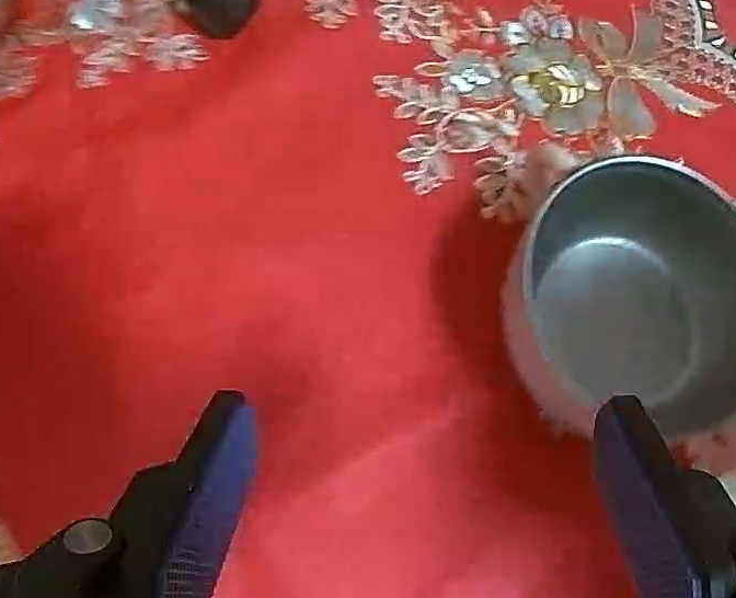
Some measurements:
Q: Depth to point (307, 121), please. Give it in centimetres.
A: around 26.9 cm
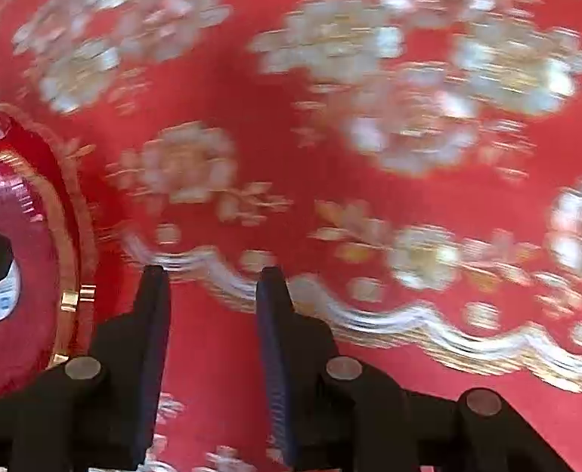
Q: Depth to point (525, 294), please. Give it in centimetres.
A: around 18.1 cm
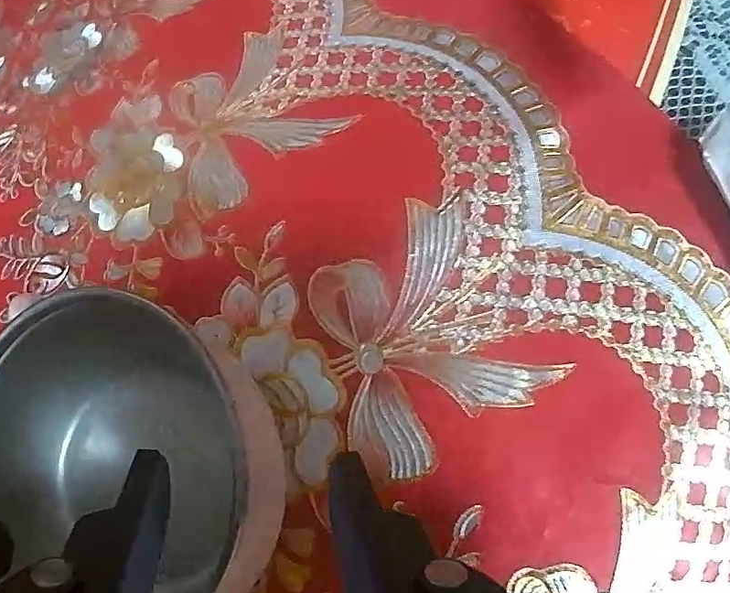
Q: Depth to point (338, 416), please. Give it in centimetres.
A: around 15.6 cm
